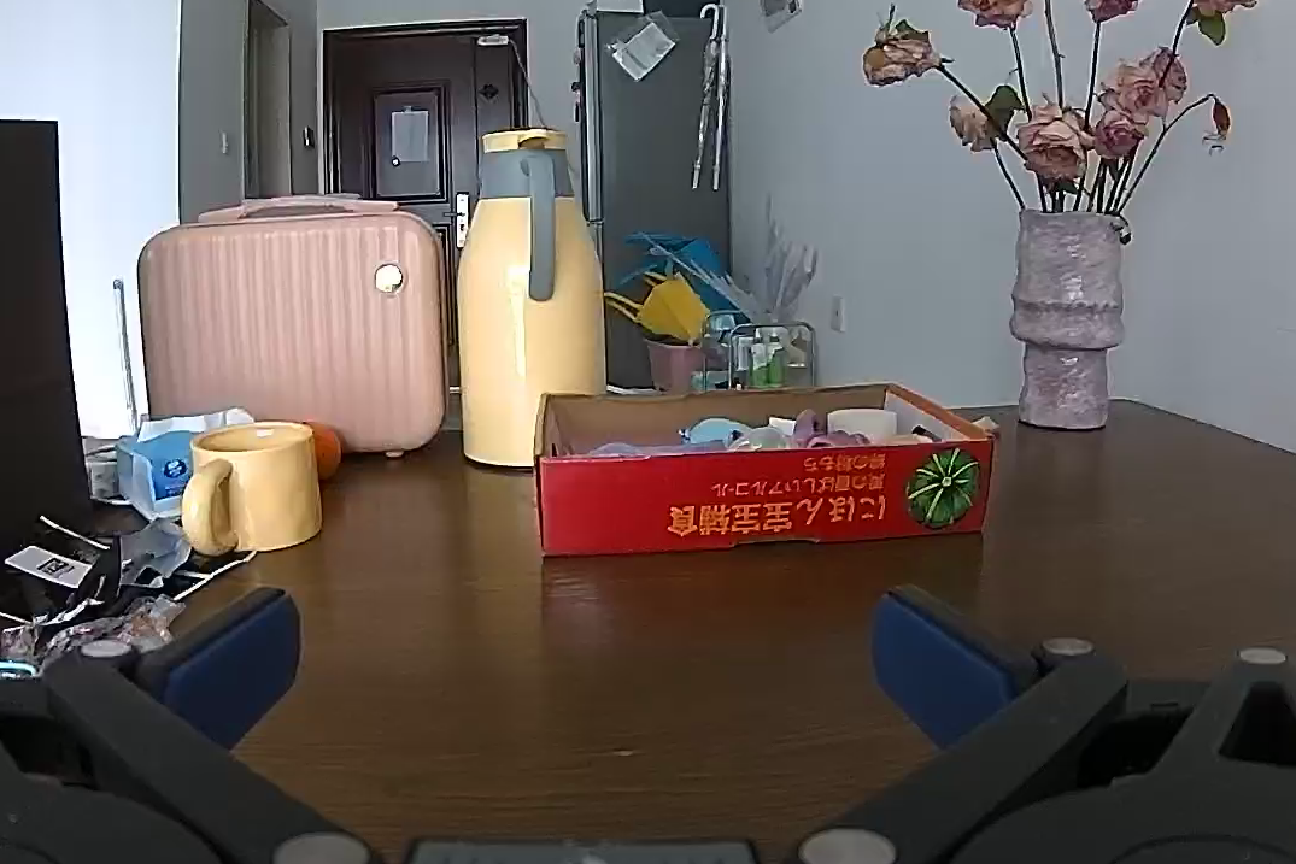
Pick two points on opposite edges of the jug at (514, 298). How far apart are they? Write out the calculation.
True size ~ 13.3 cm
Edge pixels: (458, 301), (602, 295)
Apparent size = sqrt((602 - 458)**2 + (301 - 295)**2) = 144 px
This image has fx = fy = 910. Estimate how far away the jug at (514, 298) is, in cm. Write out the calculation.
Distance from the camera = focal length * true size / apparent size = 910 * 13.3 / 144 = 84.0 cm
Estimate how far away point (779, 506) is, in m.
0.601
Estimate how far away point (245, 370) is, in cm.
82.2
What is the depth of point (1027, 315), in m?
0.916
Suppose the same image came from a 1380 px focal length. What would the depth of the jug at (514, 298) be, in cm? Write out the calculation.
Distance from the camera = focal length * true size / apparent size = 1380 * 13.3 / 144 = 127.5 cm
